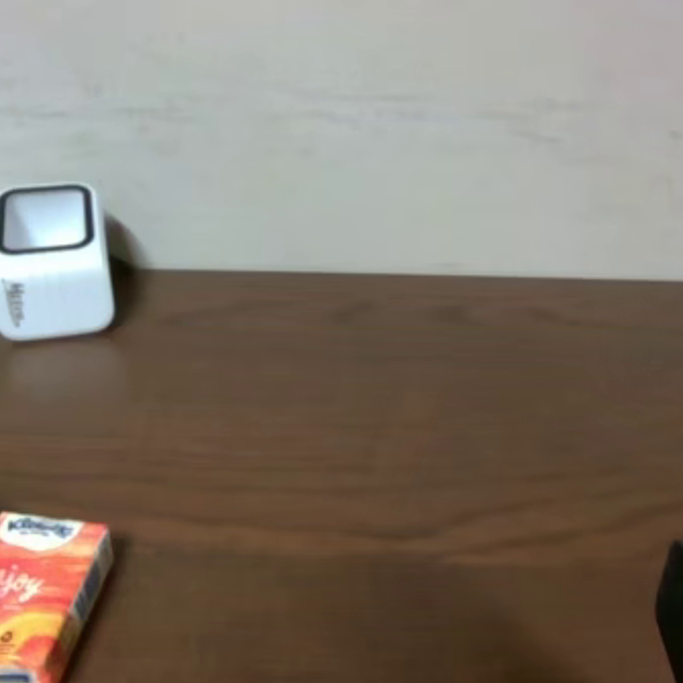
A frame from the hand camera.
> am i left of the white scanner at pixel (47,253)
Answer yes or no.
No
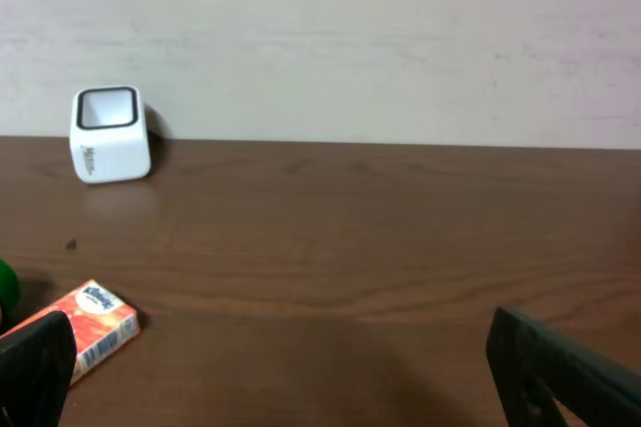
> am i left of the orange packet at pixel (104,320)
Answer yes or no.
No
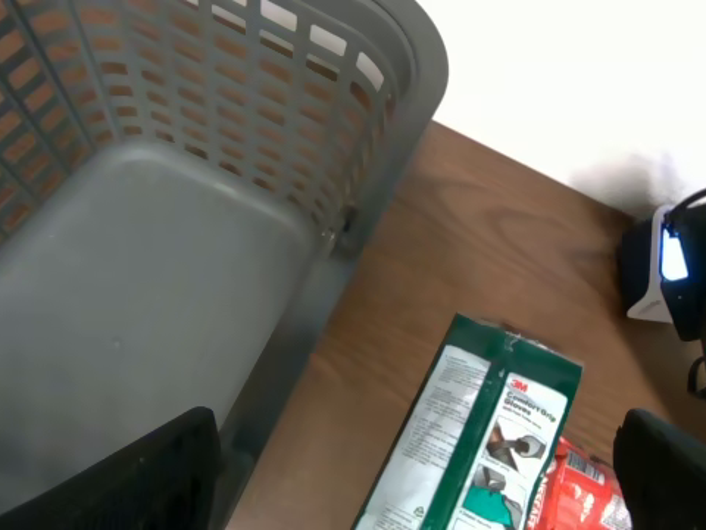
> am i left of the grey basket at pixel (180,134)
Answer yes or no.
No
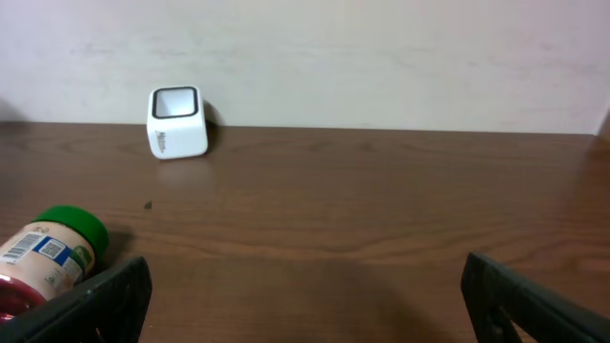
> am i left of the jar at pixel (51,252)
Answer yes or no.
No
